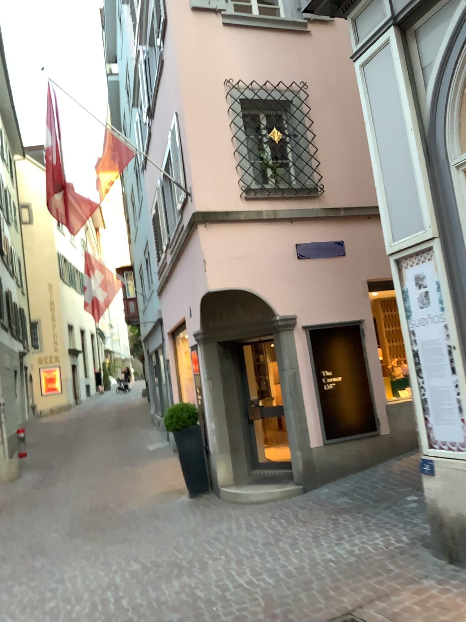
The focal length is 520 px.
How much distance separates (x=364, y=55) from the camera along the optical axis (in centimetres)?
434

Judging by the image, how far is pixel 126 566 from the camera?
182 inches

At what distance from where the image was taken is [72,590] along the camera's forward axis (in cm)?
432

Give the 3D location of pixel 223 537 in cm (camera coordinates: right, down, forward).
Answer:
(-8, 222, 497)

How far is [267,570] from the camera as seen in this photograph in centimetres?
404

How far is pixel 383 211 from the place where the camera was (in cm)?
419

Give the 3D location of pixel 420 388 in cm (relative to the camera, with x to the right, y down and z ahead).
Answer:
(144, 65, 400)

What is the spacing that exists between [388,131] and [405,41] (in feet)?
2.19

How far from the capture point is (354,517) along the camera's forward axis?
4938mm

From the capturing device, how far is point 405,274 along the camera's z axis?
13.4ft

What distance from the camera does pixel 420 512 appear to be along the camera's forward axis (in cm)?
475

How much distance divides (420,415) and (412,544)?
1052 millimetres

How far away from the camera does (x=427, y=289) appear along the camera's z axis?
3916 millimetres

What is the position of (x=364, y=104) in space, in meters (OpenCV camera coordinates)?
(1.12, -1.69, 4.41)
